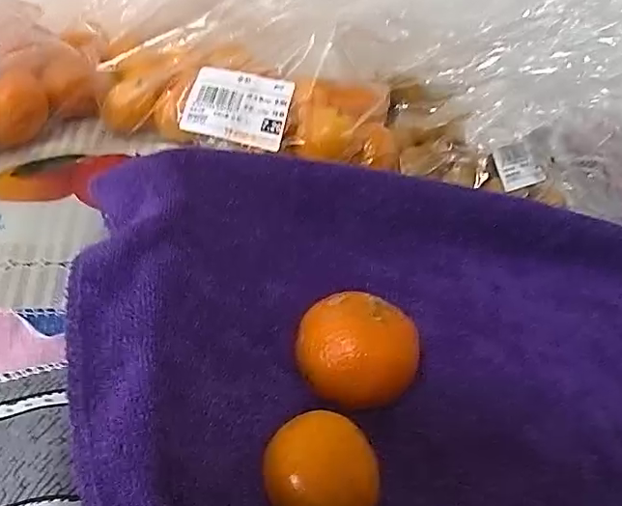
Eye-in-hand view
Which sits further from the lens, the point at (108, 63) or the point at (261, 267)? point at (108, 63)
What depth would a depth sensor at the camera report for the point at (92, 339) in m? 0.161
need distance the point at (108, 63) to the point at (261, 267)
Measure in m. 0.165
